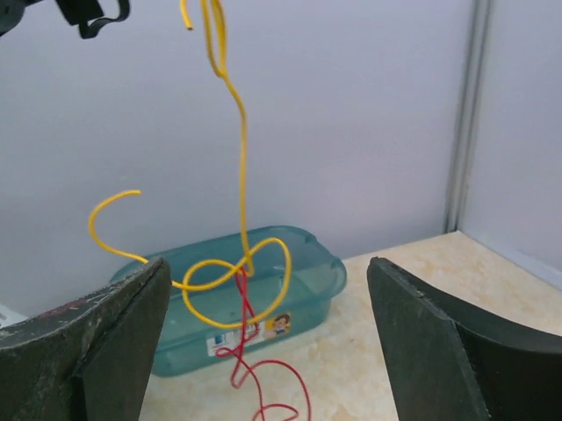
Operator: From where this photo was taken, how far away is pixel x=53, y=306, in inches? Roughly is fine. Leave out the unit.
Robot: 27
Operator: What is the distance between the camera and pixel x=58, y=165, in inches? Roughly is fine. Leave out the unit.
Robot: 23
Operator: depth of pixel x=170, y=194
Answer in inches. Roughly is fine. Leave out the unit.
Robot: 26
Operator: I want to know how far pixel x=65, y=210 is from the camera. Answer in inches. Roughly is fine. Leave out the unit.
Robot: 24
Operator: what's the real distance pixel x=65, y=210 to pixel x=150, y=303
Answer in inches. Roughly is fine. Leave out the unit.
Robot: 23
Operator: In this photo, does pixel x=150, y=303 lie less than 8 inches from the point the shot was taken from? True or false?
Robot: true
